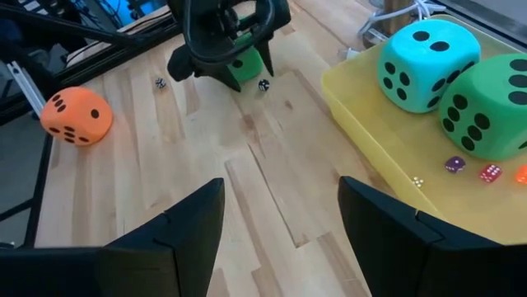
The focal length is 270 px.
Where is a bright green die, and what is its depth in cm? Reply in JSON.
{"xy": [483, 102], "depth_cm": 24.8}
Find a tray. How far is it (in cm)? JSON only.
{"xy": [403, 143], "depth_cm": 33.3}
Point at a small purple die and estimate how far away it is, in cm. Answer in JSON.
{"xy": [454, 164], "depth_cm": 29.1}
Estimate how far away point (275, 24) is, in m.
0.325
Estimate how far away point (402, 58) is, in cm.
30.4
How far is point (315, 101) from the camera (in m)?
0.409
